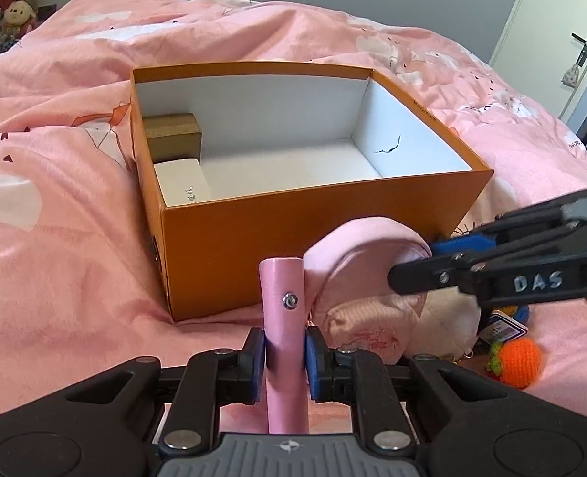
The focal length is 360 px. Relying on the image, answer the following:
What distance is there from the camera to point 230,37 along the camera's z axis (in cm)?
50.8

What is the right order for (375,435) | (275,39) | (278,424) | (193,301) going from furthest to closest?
(275,39) > (193,301) > (278,424) > (375,435)

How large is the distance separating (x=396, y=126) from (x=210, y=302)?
1.010 ft

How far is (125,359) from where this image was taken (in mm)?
190

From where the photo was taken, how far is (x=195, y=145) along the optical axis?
34.9 centimetres

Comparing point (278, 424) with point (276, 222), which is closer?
point (278, 424)

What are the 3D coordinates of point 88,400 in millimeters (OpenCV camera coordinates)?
(-49, 38, 68)

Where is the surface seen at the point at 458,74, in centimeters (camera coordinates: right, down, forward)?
(54.7, -54.9, 100.5)

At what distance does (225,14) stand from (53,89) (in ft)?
1.45

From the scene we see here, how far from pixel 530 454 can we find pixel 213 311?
0.813 feet

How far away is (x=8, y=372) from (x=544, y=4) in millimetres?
2958

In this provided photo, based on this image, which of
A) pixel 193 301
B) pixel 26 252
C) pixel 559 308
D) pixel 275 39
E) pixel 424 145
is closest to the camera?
pixel 26 252

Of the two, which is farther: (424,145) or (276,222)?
(424,145)

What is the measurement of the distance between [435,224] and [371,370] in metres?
0.27

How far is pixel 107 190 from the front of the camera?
28.1 centimetres

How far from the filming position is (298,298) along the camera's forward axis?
14.1 centimetres

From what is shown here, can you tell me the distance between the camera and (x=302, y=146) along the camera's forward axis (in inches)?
18.37

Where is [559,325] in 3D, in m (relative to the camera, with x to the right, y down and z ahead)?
(0.258, 0.081, 0.267)

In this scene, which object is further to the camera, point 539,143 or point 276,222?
point 539,143

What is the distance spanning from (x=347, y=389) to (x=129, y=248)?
0.732ft

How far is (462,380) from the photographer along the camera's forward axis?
8.1cm

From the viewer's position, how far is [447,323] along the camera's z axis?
0.24 m

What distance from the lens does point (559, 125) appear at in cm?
88.4
